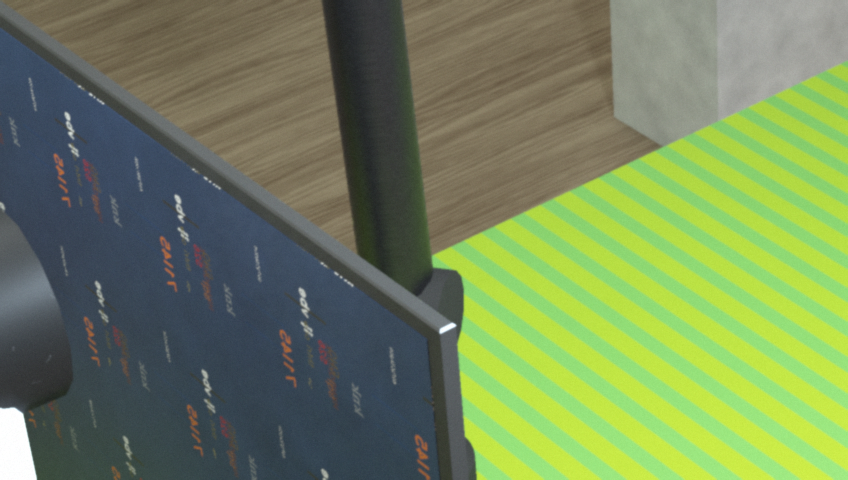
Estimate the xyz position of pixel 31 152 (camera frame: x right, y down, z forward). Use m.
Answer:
(-0.200, -0.045, 1.267)

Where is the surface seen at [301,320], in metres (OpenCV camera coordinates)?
(-0.053, 0.035, 1.082)

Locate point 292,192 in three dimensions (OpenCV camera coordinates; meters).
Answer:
(-0.176, -0.063, 3.322)

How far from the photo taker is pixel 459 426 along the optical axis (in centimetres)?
101.3

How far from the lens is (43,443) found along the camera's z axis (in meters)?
1.434

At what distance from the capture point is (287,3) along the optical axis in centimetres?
376.0

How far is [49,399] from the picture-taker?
101.8 cm

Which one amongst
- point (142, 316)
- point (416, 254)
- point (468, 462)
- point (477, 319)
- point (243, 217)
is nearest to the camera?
point (243, 217)

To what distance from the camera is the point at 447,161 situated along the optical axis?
3357mm

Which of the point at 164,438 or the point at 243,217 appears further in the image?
the point at 164,438

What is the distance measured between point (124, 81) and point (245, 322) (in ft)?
8.229

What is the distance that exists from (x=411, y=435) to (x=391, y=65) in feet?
1.462

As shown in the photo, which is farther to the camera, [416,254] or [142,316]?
[416,254]

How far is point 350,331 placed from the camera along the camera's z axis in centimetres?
104.6

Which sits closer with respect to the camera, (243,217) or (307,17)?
(243,217)

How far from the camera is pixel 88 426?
1.360 m

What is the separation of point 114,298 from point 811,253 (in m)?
0.757

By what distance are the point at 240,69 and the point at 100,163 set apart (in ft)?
7.936

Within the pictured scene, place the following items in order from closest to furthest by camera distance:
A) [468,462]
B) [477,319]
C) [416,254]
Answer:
[416,254] < [468,462] < [477,319]

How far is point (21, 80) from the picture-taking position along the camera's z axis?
1239 mm

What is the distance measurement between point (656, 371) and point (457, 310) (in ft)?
0.756

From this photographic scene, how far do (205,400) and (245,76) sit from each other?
2404 millimetres

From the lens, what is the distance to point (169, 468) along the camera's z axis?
128.4 cm
